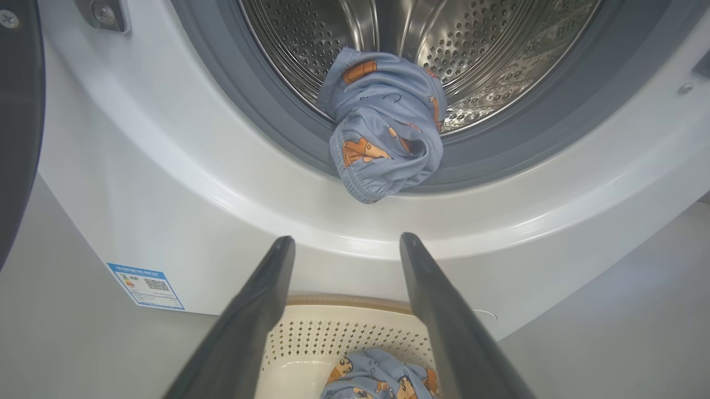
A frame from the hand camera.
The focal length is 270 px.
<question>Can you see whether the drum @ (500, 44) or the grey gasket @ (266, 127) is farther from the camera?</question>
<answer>drum</answer>
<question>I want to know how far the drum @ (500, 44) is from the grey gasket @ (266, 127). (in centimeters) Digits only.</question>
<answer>47.5</answer>
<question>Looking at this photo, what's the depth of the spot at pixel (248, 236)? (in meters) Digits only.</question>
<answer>0.266</answer>
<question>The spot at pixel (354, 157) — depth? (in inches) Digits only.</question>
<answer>7.8</answer>
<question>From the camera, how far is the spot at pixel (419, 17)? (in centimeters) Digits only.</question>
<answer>42.6</answer>
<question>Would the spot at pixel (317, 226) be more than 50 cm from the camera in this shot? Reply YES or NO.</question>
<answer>NO</answer>
